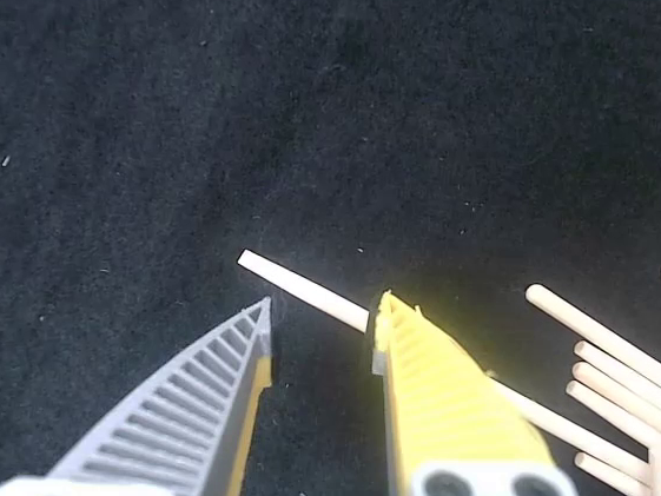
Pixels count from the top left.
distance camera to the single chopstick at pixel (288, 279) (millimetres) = 150
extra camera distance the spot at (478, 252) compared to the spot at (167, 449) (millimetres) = 69
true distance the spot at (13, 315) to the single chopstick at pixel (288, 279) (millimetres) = 76
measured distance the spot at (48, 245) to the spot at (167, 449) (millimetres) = 89
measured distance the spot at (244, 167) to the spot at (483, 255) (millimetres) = 72
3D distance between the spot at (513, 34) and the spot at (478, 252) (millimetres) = 63
